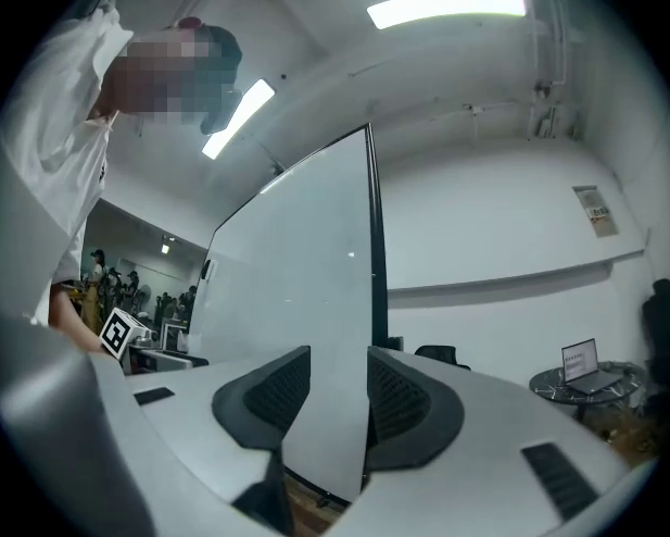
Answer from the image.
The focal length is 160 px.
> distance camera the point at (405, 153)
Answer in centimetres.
~180.0 centimetres
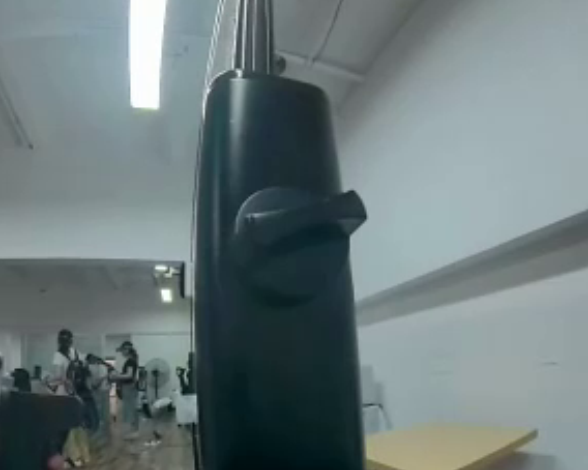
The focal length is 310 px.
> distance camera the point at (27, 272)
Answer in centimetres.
~438.2 centimetres
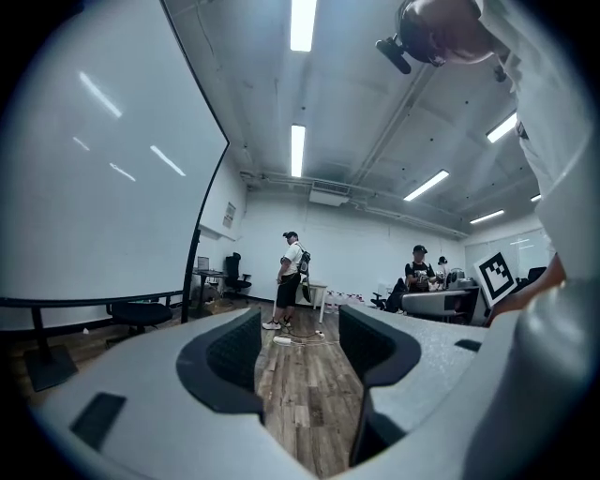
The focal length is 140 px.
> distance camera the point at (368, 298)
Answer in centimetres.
~378.2 centimetres
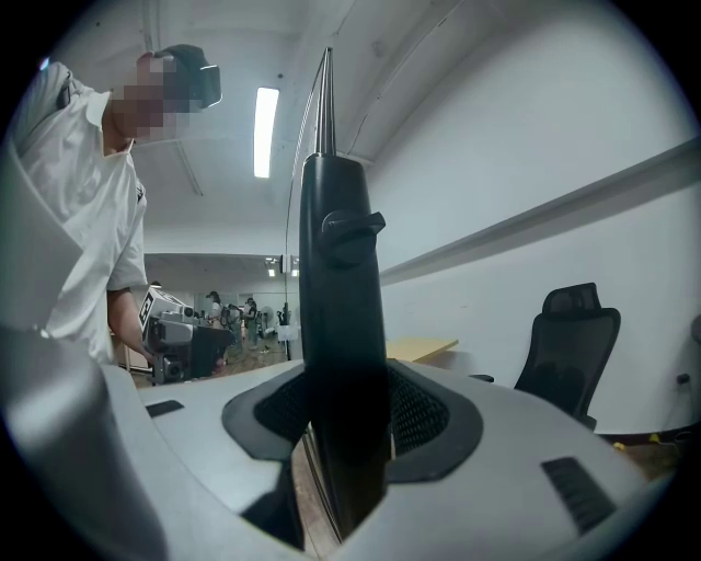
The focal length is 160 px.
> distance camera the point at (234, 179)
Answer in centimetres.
~235.0 centimetres
